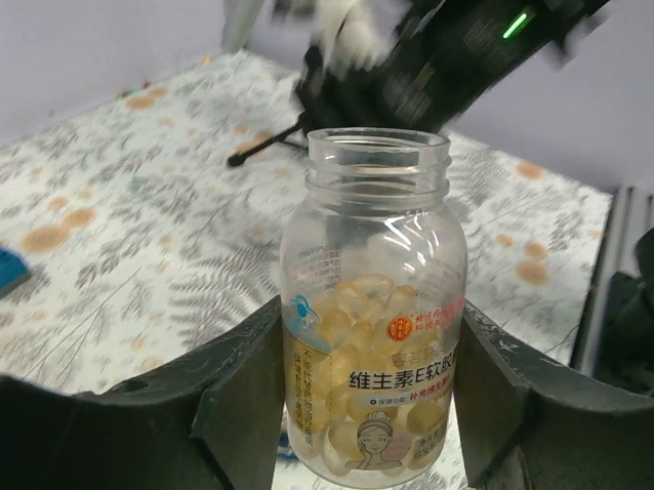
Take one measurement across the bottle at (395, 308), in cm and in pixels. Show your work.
Physical size ≈ 4.6 cm
Edges: (283, 308), (462, 308)
Size in the image = 462 − 283 = 179 px
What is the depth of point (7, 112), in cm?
55.8
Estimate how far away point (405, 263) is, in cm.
10.1
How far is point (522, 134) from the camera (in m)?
0.707
